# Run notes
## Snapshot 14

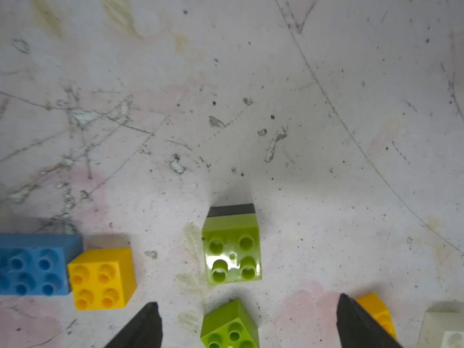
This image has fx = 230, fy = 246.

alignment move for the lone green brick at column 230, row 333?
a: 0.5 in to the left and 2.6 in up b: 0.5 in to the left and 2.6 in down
b
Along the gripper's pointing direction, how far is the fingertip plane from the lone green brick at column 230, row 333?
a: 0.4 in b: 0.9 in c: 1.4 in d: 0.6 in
c
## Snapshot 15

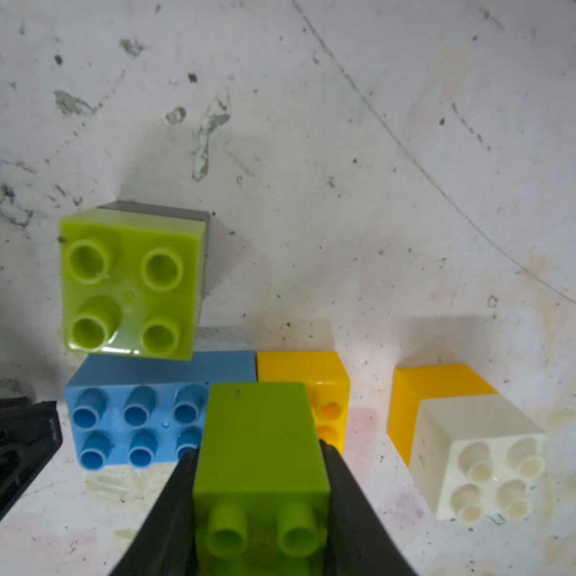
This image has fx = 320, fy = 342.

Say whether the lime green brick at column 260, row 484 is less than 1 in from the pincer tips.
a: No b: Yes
b
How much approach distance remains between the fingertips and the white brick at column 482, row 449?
0.2 in.
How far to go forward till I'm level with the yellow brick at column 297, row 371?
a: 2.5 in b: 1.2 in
b
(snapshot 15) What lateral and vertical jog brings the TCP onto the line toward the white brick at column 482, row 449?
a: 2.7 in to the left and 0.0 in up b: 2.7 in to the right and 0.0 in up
b
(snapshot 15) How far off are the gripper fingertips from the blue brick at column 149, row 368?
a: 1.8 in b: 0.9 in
a
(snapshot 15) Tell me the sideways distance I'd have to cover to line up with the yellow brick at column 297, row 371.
0.6 in to the right.
